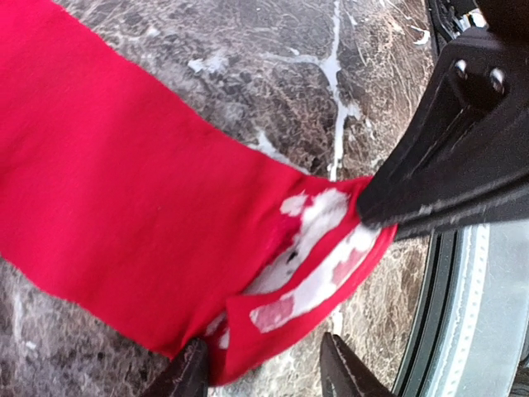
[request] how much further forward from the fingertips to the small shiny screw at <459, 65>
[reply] 22 mm.
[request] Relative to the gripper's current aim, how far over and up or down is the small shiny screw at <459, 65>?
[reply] Right by 66 mm / up by 96 mm.
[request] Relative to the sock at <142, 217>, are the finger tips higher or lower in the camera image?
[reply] Lower.
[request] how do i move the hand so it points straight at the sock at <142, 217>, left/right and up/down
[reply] Left by 40 mm / up by 43 mm.
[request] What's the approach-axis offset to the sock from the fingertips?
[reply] 16 mm.
